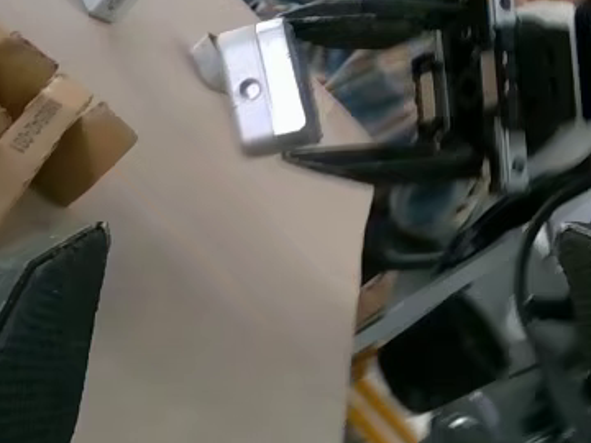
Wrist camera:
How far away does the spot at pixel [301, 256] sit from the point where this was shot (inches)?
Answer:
16.6
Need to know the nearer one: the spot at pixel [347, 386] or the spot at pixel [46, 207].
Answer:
spot at pixel [46, 207]
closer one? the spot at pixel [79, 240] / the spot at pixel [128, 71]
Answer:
spot at pixel [79, 240]
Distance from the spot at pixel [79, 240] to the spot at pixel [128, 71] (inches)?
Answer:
13.2
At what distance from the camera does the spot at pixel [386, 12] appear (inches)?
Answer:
9.3
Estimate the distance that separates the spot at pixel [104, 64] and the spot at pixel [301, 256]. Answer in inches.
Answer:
6.8
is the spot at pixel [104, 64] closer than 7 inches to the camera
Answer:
No
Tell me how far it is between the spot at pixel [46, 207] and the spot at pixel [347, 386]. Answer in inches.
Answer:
7.7
